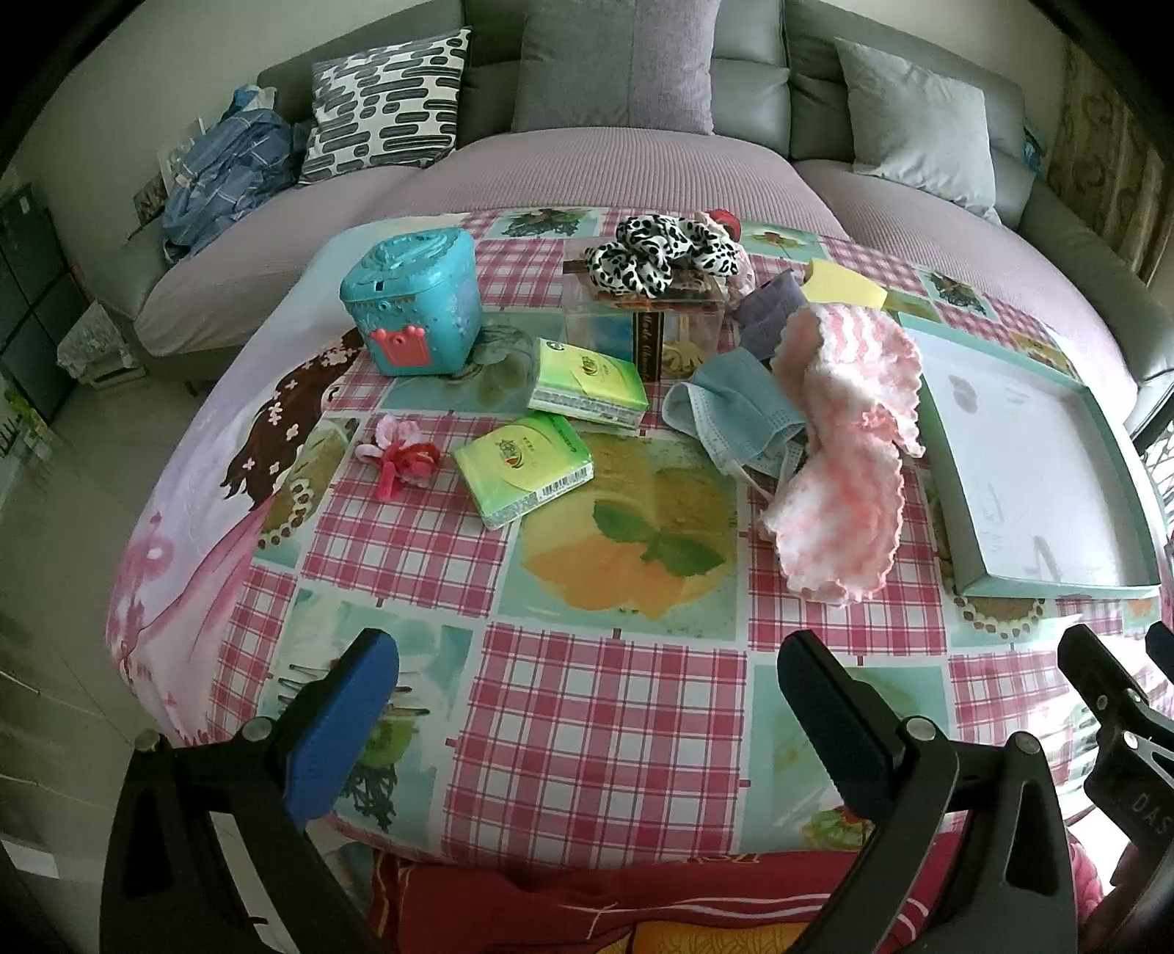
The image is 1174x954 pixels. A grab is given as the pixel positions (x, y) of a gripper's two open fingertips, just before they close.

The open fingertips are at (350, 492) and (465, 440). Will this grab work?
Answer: Yes

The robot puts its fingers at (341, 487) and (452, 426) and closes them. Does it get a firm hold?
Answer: Yes

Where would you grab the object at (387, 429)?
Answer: [[351, 487], [453, 440]]

